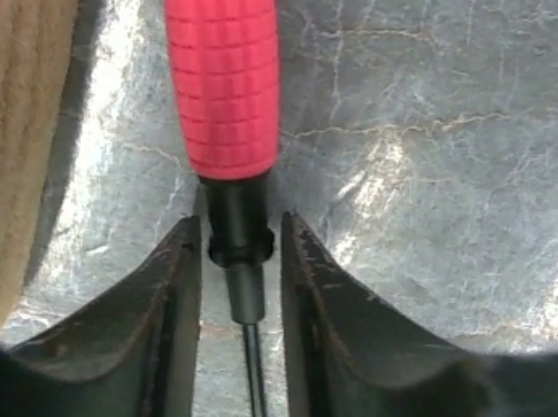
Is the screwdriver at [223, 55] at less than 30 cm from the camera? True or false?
true
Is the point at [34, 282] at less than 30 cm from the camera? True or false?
true
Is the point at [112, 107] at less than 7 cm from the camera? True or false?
false
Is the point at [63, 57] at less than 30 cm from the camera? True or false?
true
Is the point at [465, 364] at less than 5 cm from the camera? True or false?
true
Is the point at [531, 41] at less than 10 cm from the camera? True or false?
false
